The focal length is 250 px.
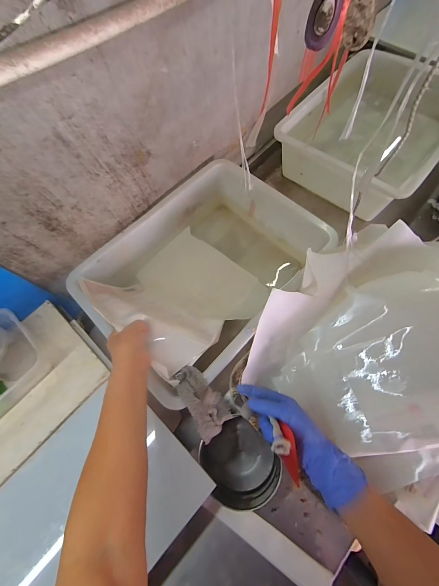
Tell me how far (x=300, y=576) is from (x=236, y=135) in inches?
36.66

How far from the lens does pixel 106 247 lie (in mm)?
547

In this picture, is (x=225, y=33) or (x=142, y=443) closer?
(x=142, y=443)

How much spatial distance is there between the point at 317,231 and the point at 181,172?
1.118ft

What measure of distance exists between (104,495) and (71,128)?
0.463 meters

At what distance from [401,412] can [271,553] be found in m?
0.337

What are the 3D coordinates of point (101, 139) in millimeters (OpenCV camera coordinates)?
(-187, -244, 399)

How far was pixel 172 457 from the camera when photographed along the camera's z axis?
1.383 ft

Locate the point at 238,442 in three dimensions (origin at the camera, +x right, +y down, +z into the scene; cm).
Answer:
(3.9, 30.3, 50.8)

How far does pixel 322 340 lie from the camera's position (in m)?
0.470

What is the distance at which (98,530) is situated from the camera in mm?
240

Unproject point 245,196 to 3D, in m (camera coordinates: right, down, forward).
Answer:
(0.067, -0.246, 0.641)

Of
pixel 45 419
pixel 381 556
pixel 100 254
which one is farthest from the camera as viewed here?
pixel 100 254

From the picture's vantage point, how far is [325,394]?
460mm

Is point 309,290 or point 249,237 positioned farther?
point 249,237

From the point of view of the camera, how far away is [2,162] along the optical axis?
0.321 meters

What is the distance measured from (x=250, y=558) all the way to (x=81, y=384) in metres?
0.430

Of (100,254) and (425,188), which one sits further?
(425,188)

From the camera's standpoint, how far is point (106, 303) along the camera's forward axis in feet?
1.570

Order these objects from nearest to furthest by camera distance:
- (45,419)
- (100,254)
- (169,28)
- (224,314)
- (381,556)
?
(381,556) < (169,28) < (45,419) < (100,254) < (224,314)

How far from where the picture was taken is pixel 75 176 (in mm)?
406

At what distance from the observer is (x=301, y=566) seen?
0.430 meters
